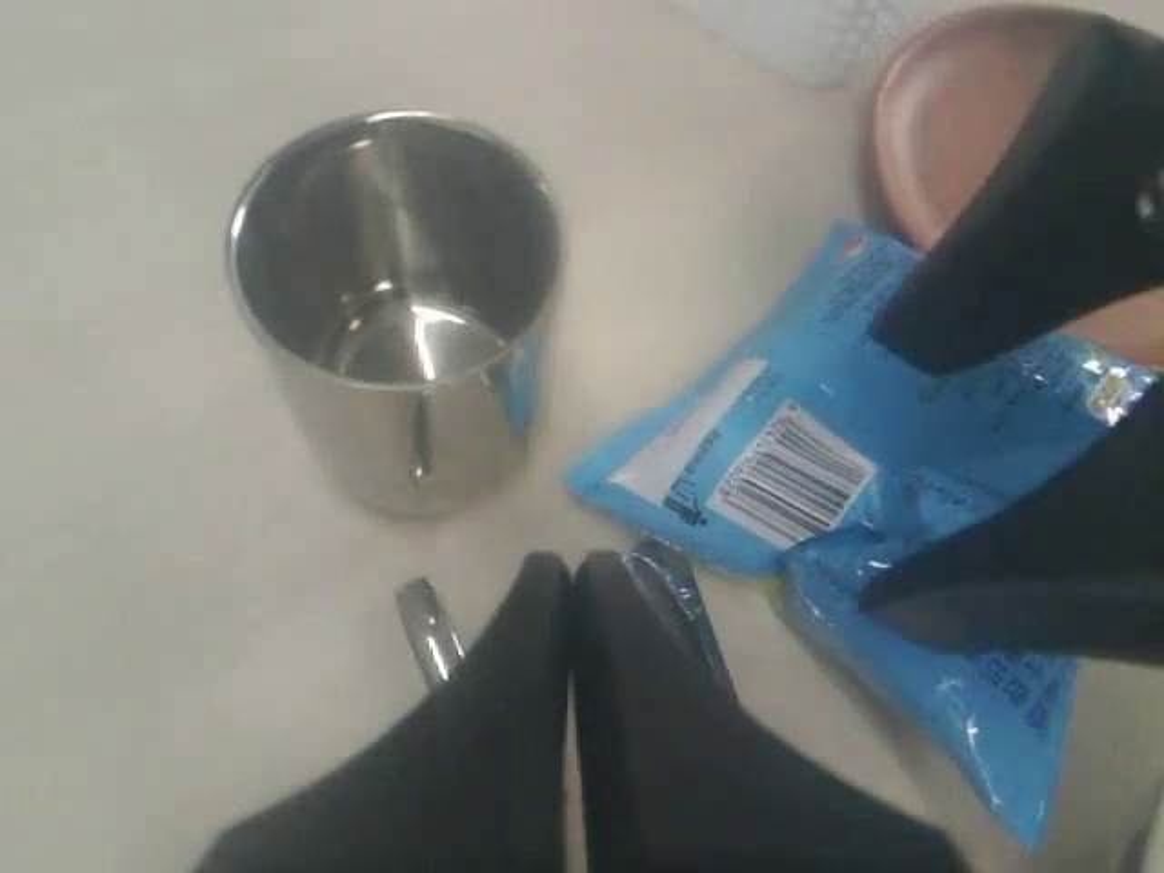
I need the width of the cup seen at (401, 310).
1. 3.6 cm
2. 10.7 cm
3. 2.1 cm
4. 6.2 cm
4.
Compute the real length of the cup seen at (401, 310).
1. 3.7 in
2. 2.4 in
1.
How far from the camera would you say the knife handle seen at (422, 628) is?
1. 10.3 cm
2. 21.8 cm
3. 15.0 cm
2.
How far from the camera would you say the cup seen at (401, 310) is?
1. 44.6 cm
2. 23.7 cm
2.
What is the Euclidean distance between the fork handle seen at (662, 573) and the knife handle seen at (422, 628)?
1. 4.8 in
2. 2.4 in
2.
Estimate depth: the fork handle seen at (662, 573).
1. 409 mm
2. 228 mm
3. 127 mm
2.
